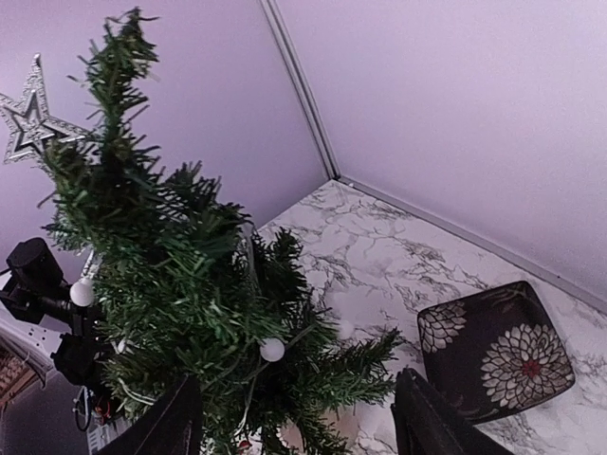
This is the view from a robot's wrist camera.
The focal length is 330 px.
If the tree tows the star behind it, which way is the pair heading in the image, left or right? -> Right
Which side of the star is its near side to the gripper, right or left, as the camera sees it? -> Right
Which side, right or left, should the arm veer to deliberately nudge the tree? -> Left
